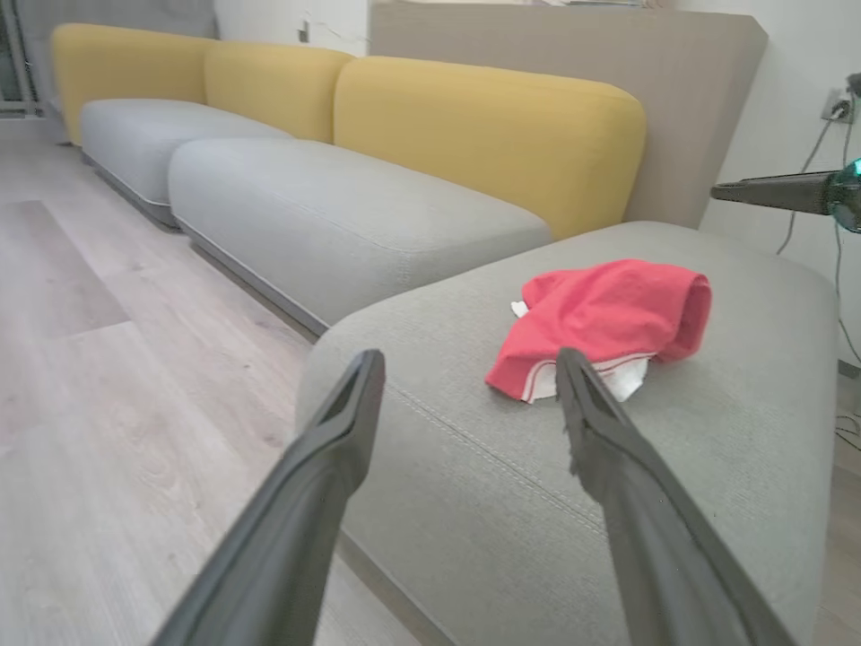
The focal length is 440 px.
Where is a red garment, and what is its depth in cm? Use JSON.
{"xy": [621, 310], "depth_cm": 41.7}
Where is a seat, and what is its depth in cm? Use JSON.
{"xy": [473, 519], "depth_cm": 38.2}
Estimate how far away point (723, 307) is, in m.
0.696
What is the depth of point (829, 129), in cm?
115.9
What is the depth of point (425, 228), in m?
0.889
